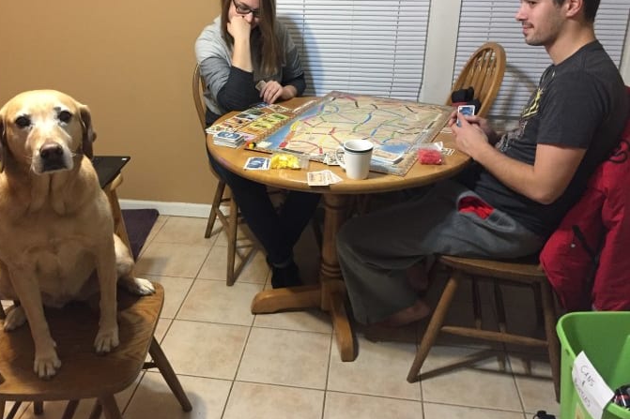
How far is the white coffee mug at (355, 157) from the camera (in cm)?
164.6
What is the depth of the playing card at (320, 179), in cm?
165.2
